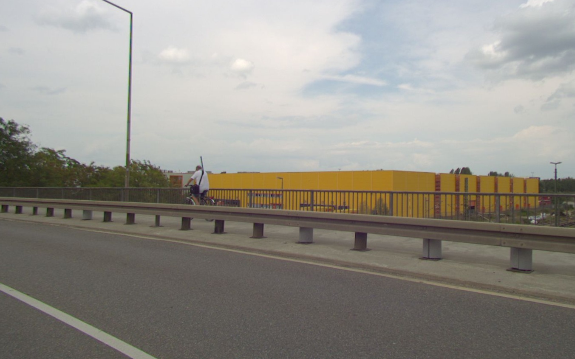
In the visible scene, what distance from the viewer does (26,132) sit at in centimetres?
4373

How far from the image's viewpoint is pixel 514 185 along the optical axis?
8.19 meters

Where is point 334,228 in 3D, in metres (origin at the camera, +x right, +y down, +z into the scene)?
(1.05, 1.07, 9.34)

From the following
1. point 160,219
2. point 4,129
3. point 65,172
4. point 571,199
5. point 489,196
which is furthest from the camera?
point 65,172

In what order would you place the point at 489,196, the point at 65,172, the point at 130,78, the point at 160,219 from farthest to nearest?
the point at 65,172 → the point at 130,78 → the point at 160,219 → the point at 489,196

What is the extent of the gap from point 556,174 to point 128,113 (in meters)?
43.5

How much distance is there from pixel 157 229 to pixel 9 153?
124 feet

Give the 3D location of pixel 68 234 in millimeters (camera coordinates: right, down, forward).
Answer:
(-4974, 1202, 10027)

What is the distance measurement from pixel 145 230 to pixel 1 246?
2790mm

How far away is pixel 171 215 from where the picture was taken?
13422 millimetres

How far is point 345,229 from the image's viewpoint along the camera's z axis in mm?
9223

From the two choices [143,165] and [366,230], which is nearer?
[366,230]

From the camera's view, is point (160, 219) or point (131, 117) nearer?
point (160, 219)

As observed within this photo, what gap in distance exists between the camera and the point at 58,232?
1030cm

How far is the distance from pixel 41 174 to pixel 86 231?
3656 cm

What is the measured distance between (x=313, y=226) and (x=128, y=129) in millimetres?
11764

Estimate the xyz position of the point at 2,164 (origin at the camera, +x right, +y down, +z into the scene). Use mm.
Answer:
(-27562, -1406, 42985)

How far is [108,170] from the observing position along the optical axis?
54.3 metres

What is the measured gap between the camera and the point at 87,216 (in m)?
13.7

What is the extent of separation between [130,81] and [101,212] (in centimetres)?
628

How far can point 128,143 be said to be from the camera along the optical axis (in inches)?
727

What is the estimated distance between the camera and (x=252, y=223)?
35.0 ft

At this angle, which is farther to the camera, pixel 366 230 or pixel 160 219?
pixel 160 219
